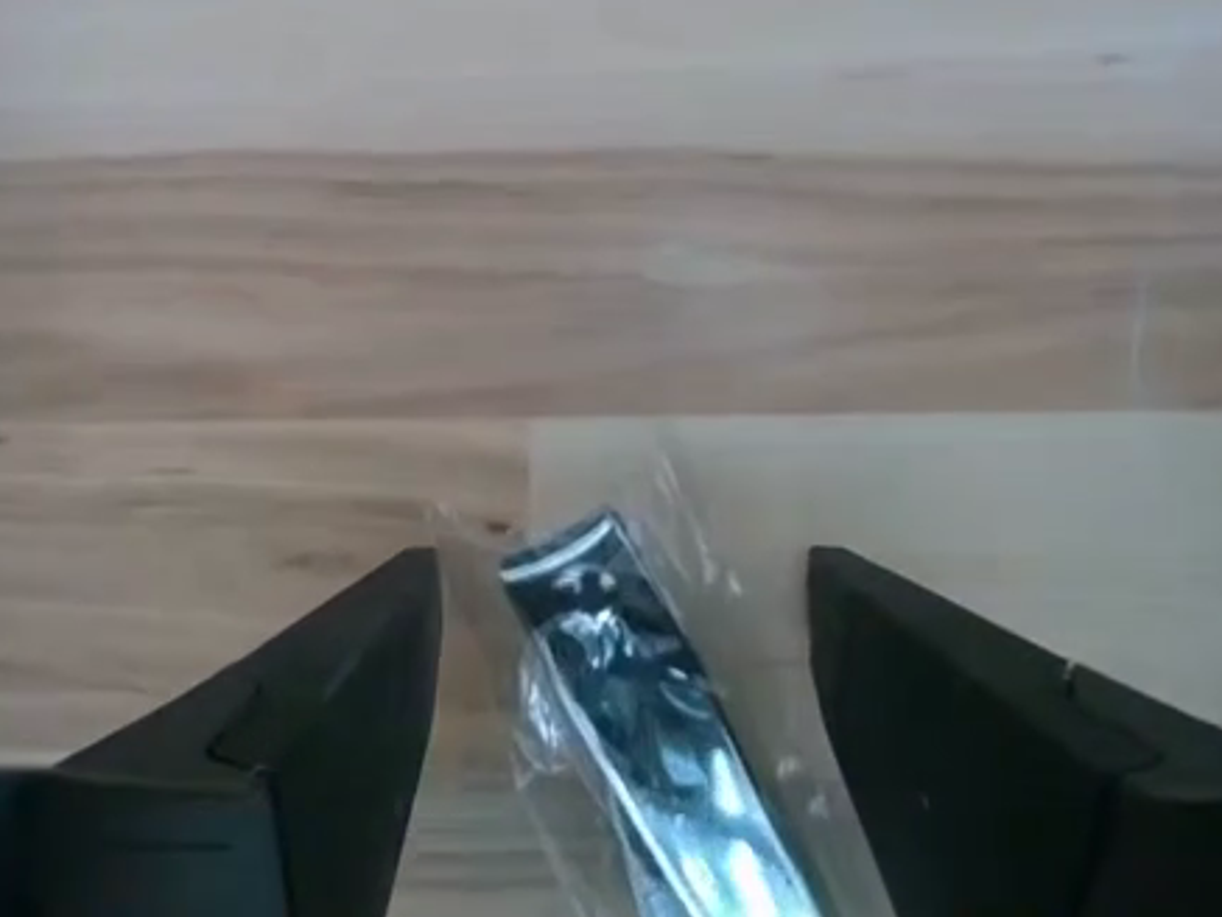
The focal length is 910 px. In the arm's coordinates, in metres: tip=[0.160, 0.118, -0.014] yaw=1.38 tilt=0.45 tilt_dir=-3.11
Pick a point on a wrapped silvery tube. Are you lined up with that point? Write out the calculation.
Wrapped silvery tube: at (619, 689)
Spot straight below the gripper: (641, 585)
Gap right in the image ≈ -0.003 m
Gap up in the image ≈ -0.013 m
Image right, in the arm's axes = (cos(yaw), sin(yaw)) = (cos(1.38), sin(1.38)) = (0.190, 0.982)
Image up, in the arm's axes = (-sin(yaw), cos(yaw)) = (-0.982, 0.190)
Move = gap right × image right + gap up × image up = -0.003 × (0.190, 0.982) + (-0.013) × (-0.982, 0.190) = (0.012, -0.005) m
New position = tip + move = (0.160, 0.118) + (0.012, -0.005) = (0.172, 0.113) m
Length of the move = √(0.012² + (-0.005)²) = 0.013 m
Lined up (within 0.02 m)? 0.013 < 0.02, so yes
